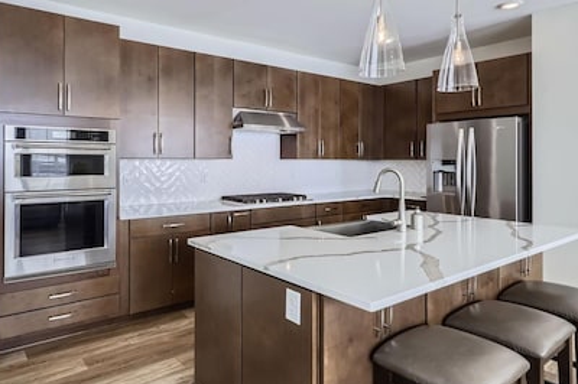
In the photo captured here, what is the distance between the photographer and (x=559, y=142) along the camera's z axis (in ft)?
12.0

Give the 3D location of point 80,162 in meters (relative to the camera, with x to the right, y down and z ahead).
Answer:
(-1.49, -0.21, 2.75)

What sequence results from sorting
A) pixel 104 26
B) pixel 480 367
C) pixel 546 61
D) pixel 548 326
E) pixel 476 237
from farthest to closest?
1. pixel 546 61
2. pixel 104 26
3. pixel 476 237
4. pixel 548 326
5. pixel 480 367

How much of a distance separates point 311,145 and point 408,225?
232cm

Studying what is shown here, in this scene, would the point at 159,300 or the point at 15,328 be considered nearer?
the point at 15,328

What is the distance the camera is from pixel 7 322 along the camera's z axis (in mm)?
2544

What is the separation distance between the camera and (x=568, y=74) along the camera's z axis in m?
3.60

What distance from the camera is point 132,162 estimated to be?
3643 millimetres

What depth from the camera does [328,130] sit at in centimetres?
489

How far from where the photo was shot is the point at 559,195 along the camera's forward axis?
370 centimetres

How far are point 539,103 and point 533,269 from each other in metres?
1.72

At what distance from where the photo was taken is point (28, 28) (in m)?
2.46

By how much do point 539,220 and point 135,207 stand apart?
3.52 meters

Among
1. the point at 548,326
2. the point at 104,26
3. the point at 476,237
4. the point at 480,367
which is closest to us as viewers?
the point at 480,367

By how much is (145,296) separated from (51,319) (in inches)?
27.3

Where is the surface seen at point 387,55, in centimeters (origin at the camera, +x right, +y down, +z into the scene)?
(48, -68, 207)

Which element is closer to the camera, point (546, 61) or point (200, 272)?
point (200, 272)

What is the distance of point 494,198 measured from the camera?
392 centimetres

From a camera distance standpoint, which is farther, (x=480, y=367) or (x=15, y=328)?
(x=15, y=328)

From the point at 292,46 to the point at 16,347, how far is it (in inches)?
152

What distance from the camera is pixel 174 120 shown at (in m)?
3.55

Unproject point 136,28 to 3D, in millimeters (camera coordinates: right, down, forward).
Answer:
(-1427, -1529, 3597)

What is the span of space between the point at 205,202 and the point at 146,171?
2.19 feet
